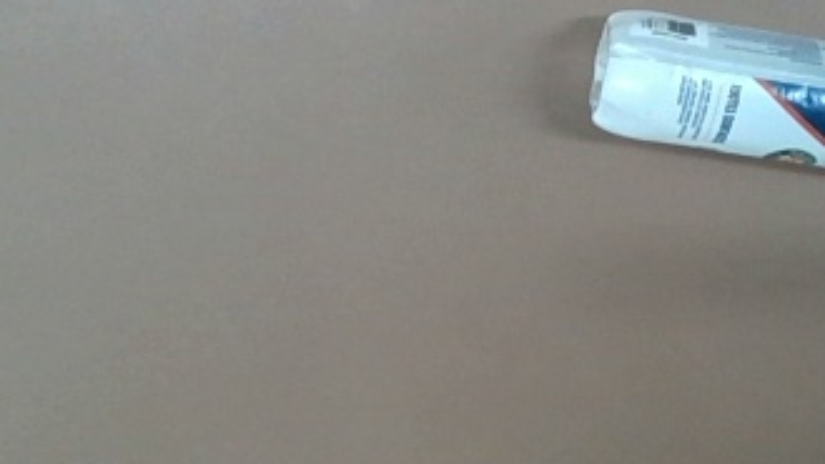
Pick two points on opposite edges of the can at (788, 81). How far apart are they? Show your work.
Real size ≈ 7.0 cm
Edges: (777, 158), (796, 37)
Size in pixels = √((796 - 777)² + (158 - 37)²) = 122 px
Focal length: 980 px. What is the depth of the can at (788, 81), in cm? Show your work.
Distance = focal length · real size / size in pixels = 980 · 7.0 / 122 = 56.2 cm
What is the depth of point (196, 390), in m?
0.657
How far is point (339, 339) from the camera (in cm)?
64.9
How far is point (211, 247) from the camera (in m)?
0.640
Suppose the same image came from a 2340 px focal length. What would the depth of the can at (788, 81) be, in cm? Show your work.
Distance = focal length · real size / size in pixels = 2340 · 7.0 / 122 = 134.3 cm
